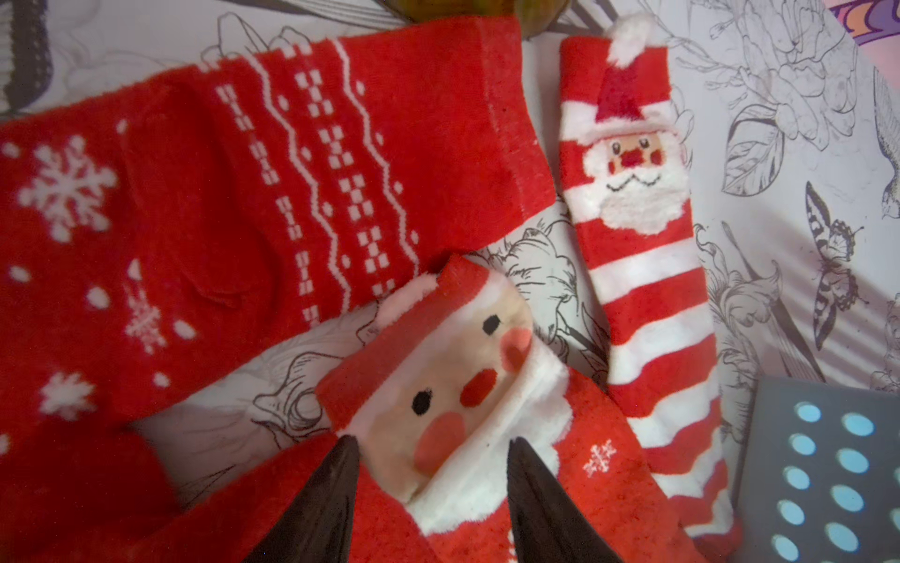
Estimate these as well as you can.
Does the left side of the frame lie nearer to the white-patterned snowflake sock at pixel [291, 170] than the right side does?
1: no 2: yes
2: yes
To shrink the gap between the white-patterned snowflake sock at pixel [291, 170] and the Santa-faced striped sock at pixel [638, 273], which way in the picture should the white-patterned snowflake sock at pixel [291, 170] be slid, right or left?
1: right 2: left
1: right
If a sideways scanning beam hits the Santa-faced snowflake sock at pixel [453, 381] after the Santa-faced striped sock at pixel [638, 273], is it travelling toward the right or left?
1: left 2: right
1: left
